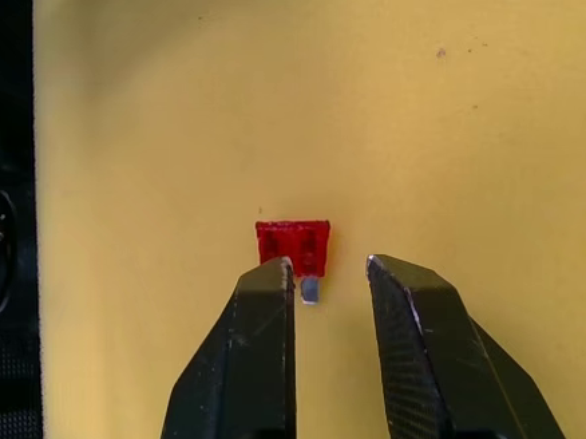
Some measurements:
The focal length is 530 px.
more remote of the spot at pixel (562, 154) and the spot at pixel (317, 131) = The spot at pixel (317, 131).
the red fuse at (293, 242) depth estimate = 122mm.
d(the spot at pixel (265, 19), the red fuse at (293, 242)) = 64mm.
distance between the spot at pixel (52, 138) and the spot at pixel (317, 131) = 125mm.
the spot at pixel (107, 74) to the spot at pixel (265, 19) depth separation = 43mm.
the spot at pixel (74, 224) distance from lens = 188mm.
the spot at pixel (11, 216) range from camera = 266mm.
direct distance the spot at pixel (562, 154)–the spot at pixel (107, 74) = 151mm.
